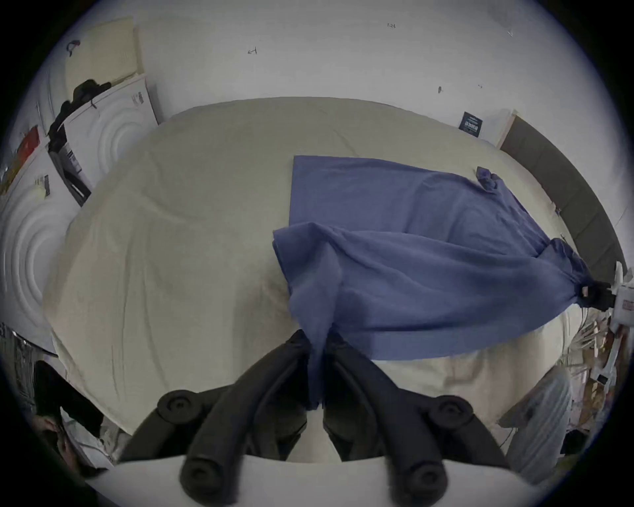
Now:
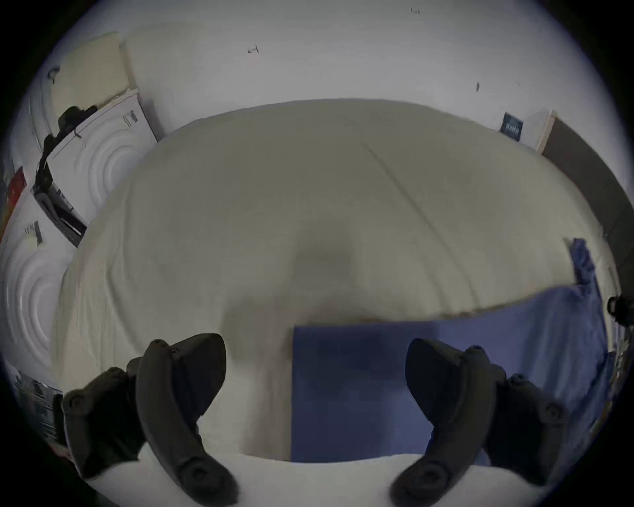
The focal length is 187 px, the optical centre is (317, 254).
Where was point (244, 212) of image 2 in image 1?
[261, 152]
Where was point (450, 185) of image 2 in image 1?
[384, 148]
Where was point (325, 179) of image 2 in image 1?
[308, 141]
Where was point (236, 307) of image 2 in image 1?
[261, 184]
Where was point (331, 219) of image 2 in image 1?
[311, 155]
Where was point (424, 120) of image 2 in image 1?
[383, 116]
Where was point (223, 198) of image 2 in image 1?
[245, 147]
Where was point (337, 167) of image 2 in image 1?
[315, 136]
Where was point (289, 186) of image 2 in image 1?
[287, 143]
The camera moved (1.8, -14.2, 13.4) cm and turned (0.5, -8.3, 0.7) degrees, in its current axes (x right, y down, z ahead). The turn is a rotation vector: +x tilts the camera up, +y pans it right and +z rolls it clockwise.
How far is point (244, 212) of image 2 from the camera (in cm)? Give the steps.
Same point in image 1: (261, 152)
Lens distortion: too large to triangulate
Depth ≈ 19.2 cm
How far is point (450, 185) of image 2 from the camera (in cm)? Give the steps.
Same point in image 1: (384, 148)
Lens distortion: too large to triangulate
Depth ≈ 19.8 cm
